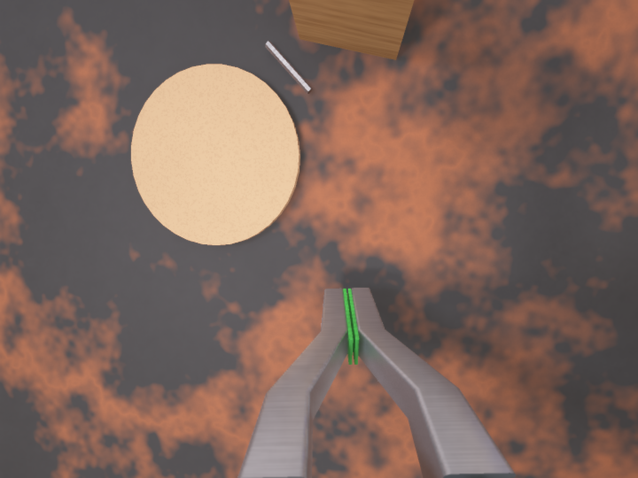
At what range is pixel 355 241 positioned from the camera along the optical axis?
138 millimetres

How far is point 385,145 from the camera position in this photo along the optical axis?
0.432 ft

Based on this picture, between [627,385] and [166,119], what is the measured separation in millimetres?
270

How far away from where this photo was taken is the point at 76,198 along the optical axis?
154mm

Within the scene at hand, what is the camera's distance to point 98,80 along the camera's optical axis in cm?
14.6

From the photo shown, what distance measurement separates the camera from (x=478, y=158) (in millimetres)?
127

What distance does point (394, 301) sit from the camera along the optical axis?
5.46 inches

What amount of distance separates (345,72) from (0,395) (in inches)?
11.65

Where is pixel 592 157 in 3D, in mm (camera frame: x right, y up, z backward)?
(127, 38, -122)

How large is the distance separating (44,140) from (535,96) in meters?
0.263

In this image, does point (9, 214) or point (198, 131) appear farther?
point (9, 214)

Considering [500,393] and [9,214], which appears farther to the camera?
[9,214]

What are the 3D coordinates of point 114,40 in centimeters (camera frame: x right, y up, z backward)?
(-11.1, 10.8, -14.3)

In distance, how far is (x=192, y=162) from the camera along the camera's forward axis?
0.459ft

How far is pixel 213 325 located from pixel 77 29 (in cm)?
18.0

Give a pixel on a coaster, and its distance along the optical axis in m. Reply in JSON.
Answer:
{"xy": [215, 155], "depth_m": 0.138}

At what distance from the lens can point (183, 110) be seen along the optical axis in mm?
138
